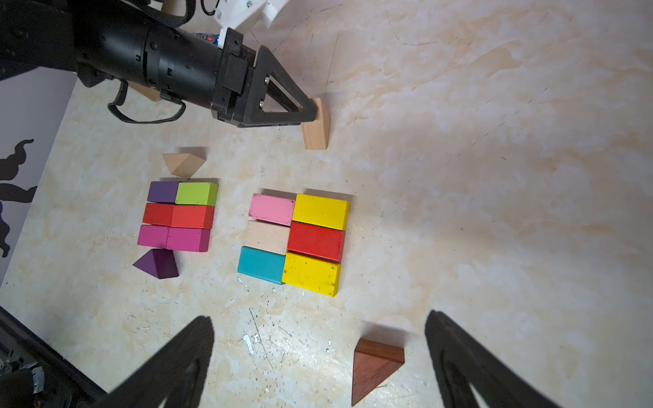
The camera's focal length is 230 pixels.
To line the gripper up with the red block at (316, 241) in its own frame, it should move 0.4 centimetres to the left and 6.6 centimetres down.
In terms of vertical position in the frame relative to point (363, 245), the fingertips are further down.
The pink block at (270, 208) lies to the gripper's left.
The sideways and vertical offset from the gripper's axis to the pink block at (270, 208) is 6.0 centimetres to the left and 4.9 centimetres down.
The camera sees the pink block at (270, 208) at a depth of 27.7 centimetres.
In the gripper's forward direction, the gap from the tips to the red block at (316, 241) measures 14.2 centimetres.
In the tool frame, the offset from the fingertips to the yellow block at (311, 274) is 0.9 centimetres to the left, 9.1 centimetres down and 12.2 centimetres forward.
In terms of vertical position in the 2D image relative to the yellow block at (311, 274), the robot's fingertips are further down.
